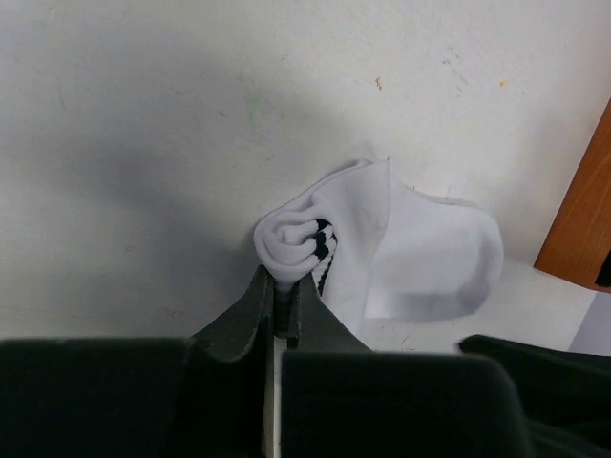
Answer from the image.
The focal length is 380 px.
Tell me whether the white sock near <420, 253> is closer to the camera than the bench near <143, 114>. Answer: No.
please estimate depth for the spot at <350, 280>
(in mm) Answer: 177 mm.
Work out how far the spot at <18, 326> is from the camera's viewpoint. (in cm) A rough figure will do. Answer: 11 cm.
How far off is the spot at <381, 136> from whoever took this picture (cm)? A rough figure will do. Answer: 18 cm.
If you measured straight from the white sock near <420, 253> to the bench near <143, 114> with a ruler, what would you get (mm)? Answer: 170 mm.
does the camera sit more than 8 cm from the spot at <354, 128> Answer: Yes.
